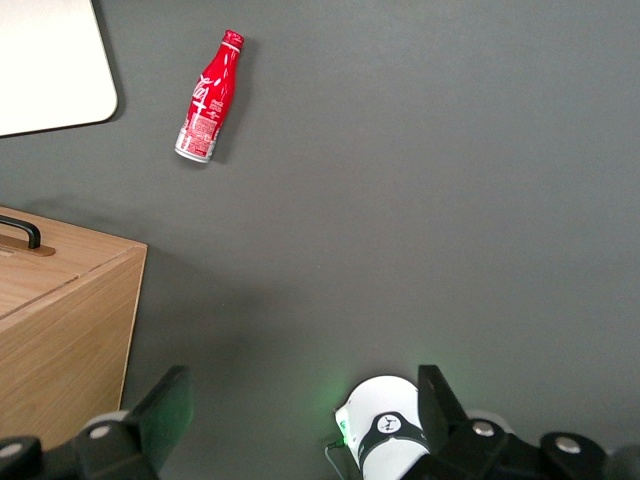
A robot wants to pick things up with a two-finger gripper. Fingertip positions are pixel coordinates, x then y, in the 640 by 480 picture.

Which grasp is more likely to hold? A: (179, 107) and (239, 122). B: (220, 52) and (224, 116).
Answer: A

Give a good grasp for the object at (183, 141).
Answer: [[192, 87], [237, 108]]

